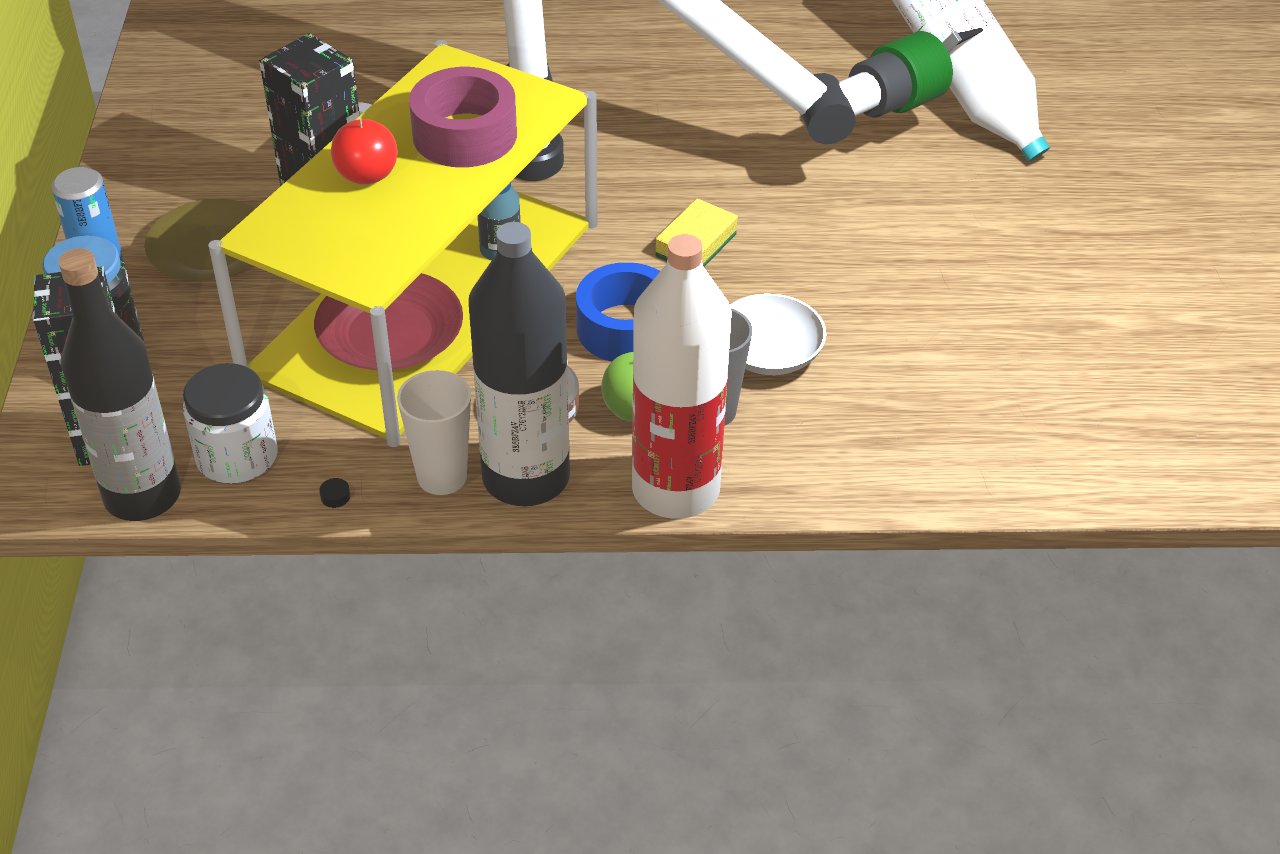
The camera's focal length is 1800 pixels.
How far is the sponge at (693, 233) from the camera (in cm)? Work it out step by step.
Physical span ≈ 6.3 cm
Edge pixels: (677, 217), (715, 254)
Span in the image = sqrt((715 - 677)^2 + (254 - 217)^2) = 53 px
Depth = focal length * physical span / span in the image = 1800 * 6.3 / 53 = 214.0 cm
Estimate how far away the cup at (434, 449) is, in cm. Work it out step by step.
Physical span ≈ 12.4 cm
Edge pixels: (434, 370), (434, 494)
Span in the image = 494 - 370 = 124 px
Depth = focal length * physical span / span in the image = 1800 * 12.4 / 124 = 180.0 cm
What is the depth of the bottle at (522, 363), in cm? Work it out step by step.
Physical span ≈ 8.5 cm
Edge pixels: (473, 365), (566, 362)
Span in the image = sqrt((566 - 473)^2 + (365 - 362)^2) = 93 px
Depth = focal length * physical span / span in the image = 1800 * 8.5 / 93 = 164.5 cm
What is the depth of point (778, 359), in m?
1.911
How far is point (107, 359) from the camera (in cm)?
161.0
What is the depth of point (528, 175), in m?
2.112
